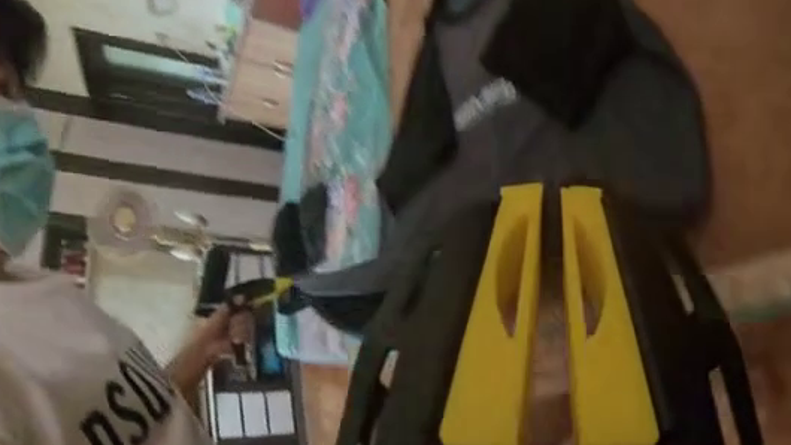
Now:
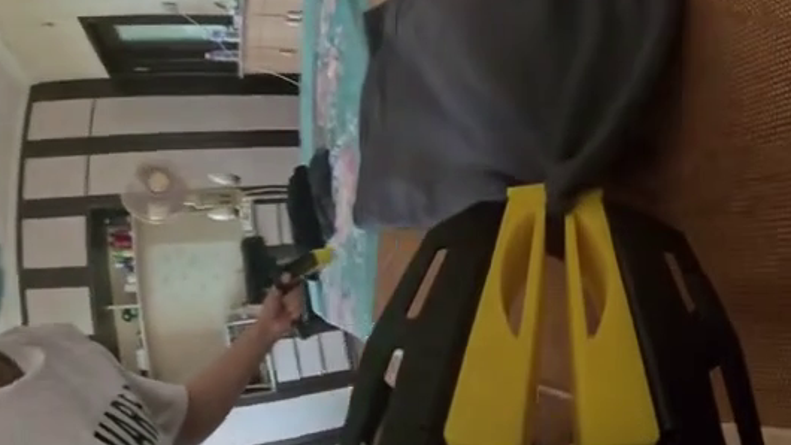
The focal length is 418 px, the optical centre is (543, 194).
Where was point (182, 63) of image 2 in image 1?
[161, 99]
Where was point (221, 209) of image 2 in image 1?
[184, 248]
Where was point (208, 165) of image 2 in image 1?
[175, 202]
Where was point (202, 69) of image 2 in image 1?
[180, 109]
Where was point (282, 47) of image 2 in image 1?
[267, 97]
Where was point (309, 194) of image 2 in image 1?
[298, 228]
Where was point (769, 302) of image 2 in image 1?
[716, 203]
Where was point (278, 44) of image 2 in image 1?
[264, 93]
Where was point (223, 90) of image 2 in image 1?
[198, 133]
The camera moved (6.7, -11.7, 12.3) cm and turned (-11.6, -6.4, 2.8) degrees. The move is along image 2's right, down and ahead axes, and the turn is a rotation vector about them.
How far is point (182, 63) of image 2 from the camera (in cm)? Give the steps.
Match in image 1: (161, 99)
Lens distortion: too large to triangulate
Depth by eye ≈ 289.2 cm
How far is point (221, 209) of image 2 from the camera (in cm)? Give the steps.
Match in image 1: (184, 248)
Lens distortion: too large to triangulate
Depth by eye ≈ 252.7 cm
